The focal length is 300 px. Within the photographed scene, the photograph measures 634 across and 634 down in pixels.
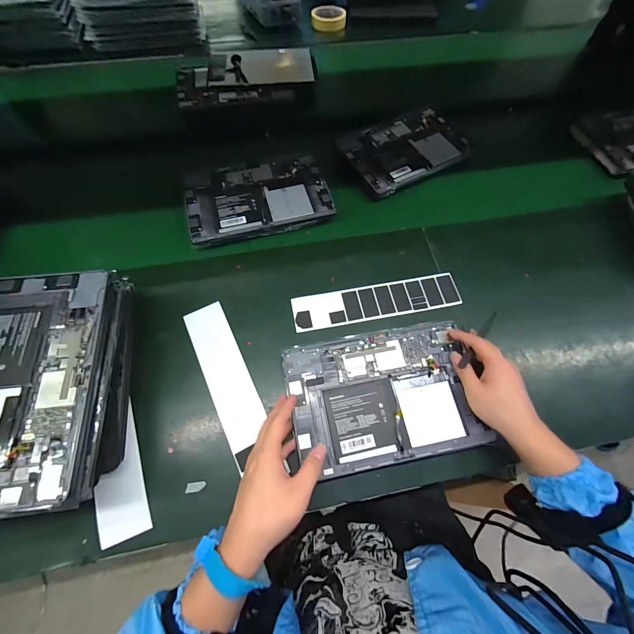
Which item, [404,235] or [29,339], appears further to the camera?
[404,235]

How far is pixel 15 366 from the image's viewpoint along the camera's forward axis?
13.10 inches

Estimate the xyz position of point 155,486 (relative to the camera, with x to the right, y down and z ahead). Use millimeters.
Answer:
(-202, 212, 379)

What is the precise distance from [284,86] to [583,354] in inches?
30.28

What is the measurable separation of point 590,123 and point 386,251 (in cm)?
53.8

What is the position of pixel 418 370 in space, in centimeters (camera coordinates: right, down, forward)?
(14.0, 7.4, 41.8)

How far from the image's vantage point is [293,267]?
1.635 ft

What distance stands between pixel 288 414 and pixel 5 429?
0.937 feet

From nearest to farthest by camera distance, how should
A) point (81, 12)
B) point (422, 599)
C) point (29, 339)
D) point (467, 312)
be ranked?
point (422, 599) → point (29, 339) → point (467, 312) → point (81, 12)

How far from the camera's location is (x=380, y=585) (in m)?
0.308

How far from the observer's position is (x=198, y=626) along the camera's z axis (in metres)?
0.261

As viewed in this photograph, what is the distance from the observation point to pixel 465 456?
392 millimetres

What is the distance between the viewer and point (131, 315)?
44.5 centimetres

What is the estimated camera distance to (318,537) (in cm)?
47.3

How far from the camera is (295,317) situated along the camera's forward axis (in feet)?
1.544

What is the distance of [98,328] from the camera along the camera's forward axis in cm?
35.5

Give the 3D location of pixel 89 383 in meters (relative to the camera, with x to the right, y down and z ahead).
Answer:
(-0.245, 0.071, 0.327)

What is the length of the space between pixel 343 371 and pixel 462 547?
0.352m

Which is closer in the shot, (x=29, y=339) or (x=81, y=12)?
(x=29, y=339)

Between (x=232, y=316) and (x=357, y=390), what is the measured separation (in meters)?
0.219

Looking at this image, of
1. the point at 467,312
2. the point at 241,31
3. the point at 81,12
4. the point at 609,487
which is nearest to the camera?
the point at 609,487

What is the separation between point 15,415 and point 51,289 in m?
0.148

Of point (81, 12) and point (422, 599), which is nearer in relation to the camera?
point (422, 599)
